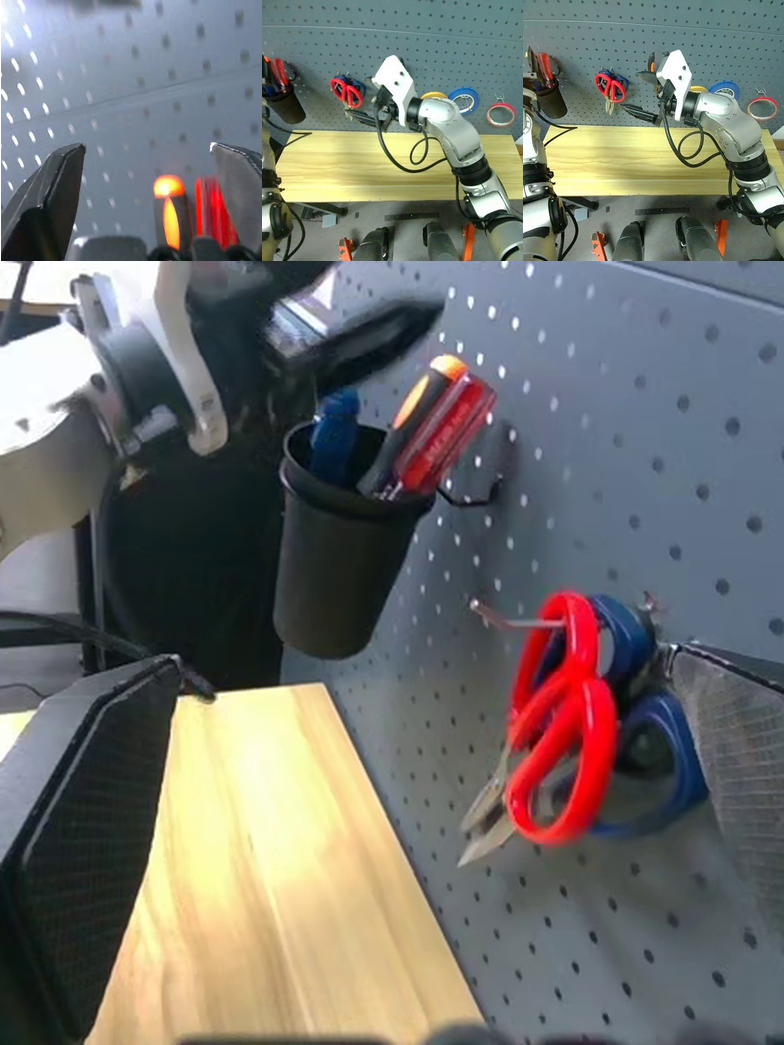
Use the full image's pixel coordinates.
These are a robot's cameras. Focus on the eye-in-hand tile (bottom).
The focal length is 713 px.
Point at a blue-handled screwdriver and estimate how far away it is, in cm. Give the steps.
Position in the image: (330, 433)
Edge pixels: (314, 431), (358, 439)
Span in pixels = sqrt((358 - 314)^2 + (439 - 431)^2) = 45 px
True span: about 2.2 cm
Distance from the camera = focal length * true span / span in pixels = 713 * 2.2 / 45 = 34.9 cm
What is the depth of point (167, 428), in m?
0.26
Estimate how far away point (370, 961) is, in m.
0.41
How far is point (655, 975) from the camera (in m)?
0.27
